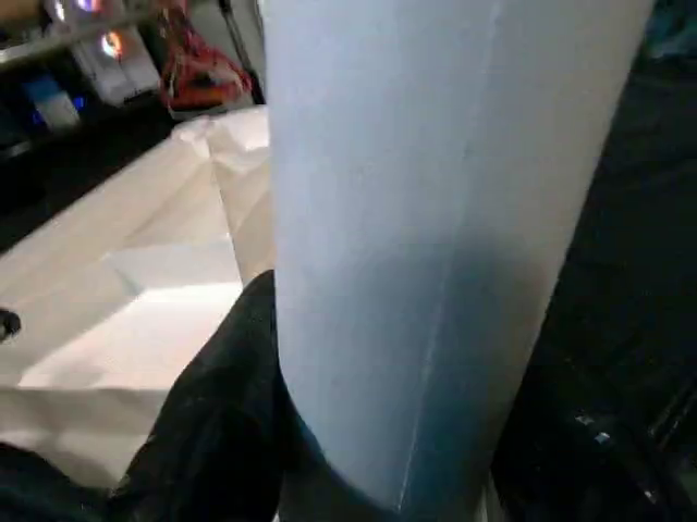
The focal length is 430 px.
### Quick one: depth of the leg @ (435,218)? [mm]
47 mm

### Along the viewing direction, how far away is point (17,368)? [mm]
308 mm

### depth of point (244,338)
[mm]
73 mm

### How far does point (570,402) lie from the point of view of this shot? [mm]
63 mm

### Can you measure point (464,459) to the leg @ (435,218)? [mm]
42 mm

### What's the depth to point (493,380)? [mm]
59 mm

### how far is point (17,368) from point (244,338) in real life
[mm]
329 mm

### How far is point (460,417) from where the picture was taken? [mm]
61 mm

